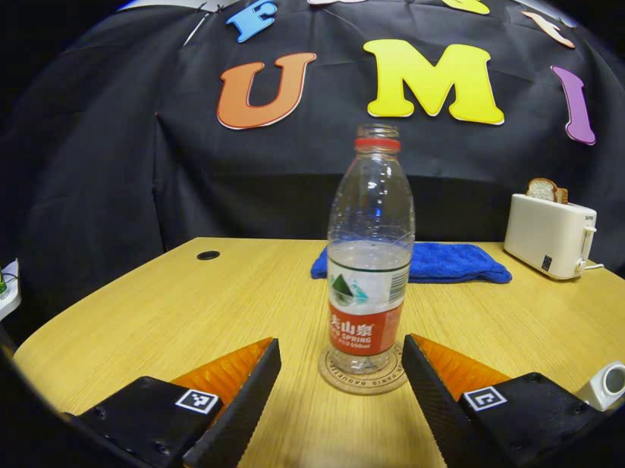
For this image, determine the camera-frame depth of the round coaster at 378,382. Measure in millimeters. 159 mm
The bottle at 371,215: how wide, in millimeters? 51 mm
